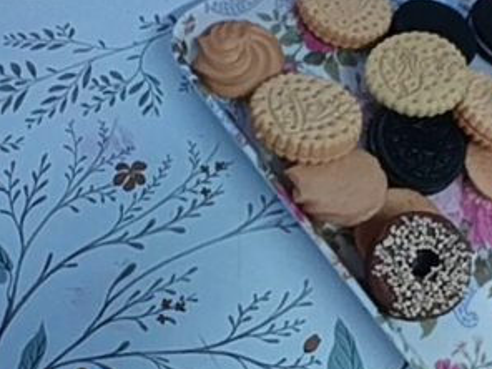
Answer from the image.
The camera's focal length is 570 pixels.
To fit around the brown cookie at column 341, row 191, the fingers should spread three centimetres.
